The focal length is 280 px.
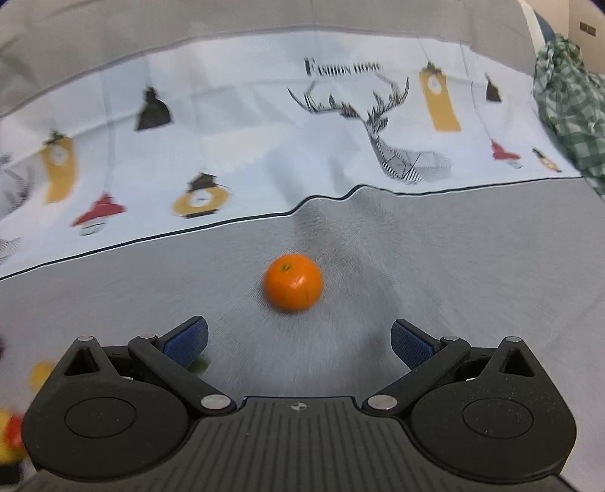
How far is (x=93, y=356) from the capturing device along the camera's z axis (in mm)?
66

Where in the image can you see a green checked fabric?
(571,98)

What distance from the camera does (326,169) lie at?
29.2 centimetres

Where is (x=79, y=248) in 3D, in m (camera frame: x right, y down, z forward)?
(-0.239, -0.006, 0.239)

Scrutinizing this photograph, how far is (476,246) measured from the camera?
0.22 meters

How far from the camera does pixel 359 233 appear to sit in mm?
229

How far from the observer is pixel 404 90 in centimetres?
36.6

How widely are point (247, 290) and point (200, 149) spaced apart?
8.91 inches

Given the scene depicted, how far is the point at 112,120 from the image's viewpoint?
0.31 meters

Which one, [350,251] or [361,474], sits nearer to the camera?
[361,474]

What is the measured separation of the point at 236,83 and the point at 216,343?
1.122 feet

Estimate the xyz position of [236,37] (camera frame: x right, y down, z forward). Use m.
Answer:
(-0.094, -0.314, 0.315)

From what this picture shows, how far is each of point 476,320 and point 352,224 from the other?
5.00 inches

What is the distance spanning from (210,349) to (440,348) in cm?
13.8

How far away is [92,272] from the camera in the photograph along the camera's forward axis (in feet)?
0.71

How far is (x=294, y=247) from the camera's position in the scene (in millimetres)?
227

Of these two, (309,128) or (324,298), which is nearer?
(324,298)

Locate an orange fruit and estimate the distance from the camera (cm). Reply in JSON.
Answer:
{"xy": [294, 282], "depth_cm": 17.9}

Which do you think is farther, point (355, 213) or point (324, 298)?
point (355, 213)
